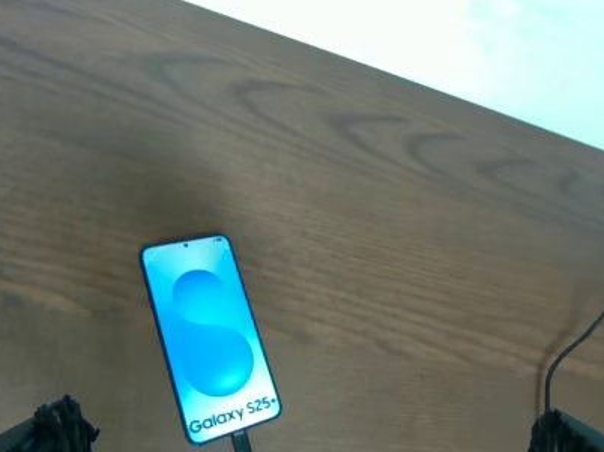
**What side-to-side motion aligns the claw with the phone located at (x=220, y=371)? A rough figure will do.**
7cm to the left

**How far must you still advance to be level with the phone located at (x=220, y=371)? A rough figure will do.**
22cm

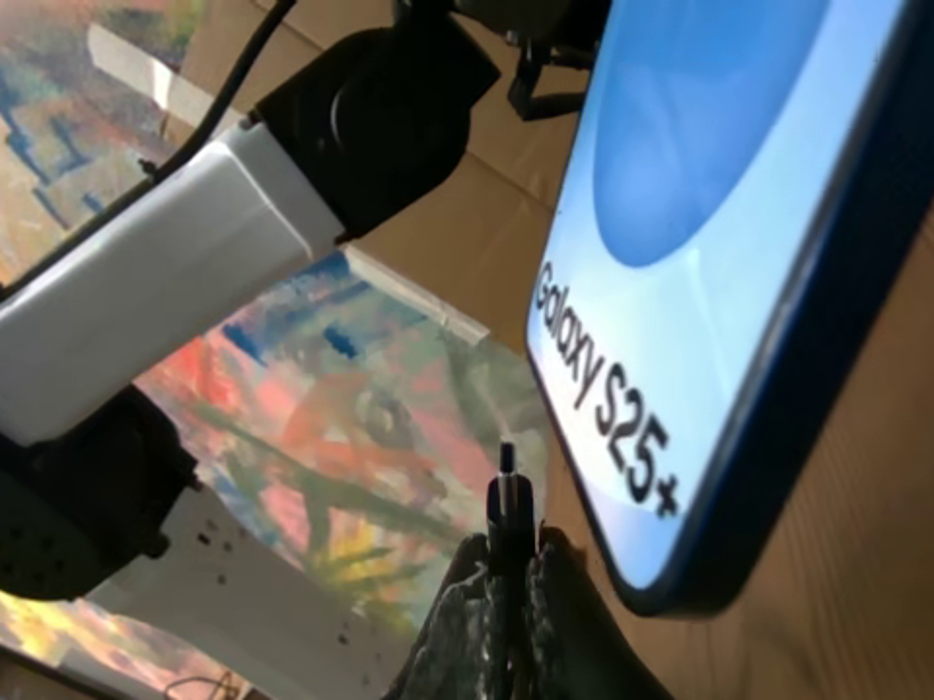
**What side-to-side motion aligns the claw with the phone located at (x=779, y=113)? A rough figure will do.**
2cm to the right

